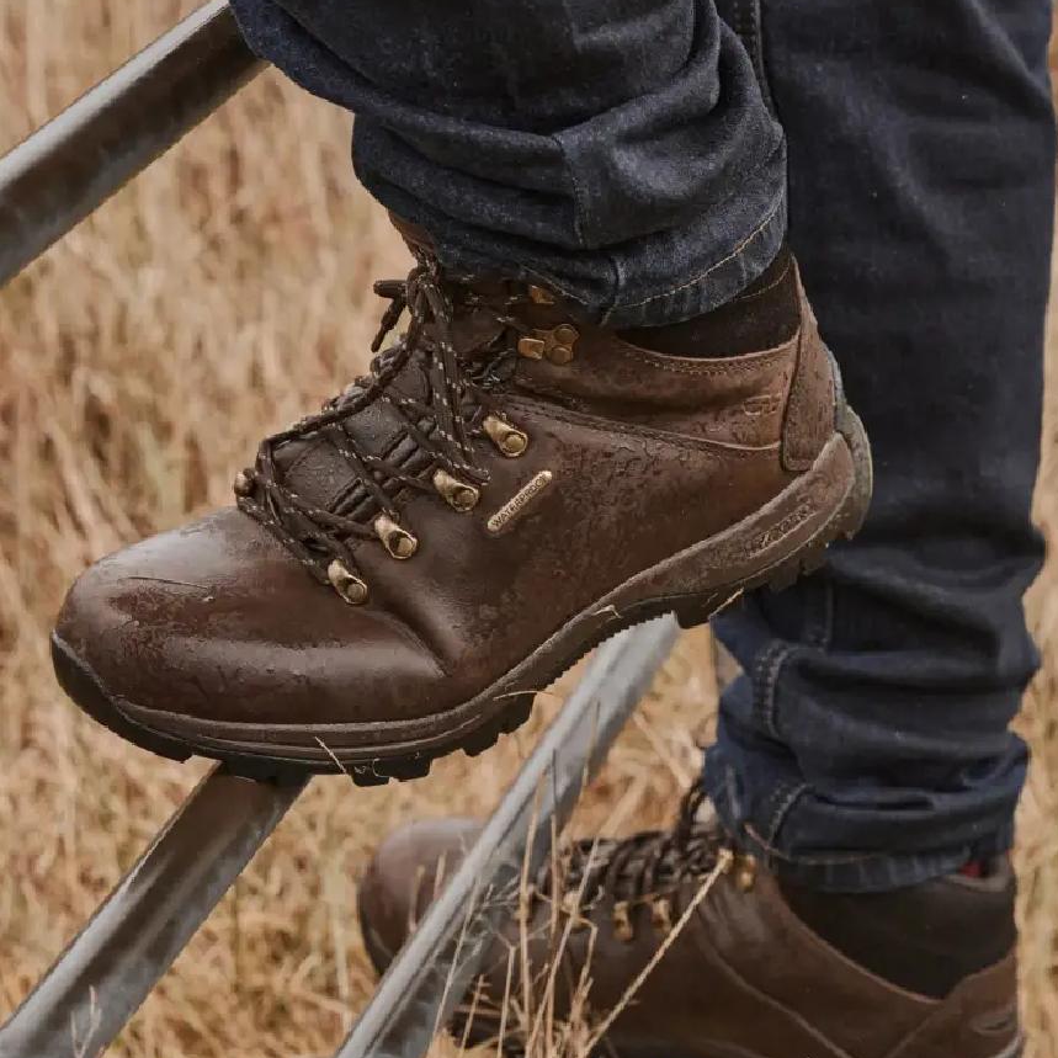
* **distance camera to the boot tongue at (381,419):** 100 cm.
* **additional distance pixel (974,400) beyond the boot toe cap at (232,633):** 17 cm.
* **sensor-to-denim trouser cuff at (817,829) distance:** 121 cm.
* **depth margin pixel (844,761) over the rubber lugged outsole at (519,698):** 15 cm.
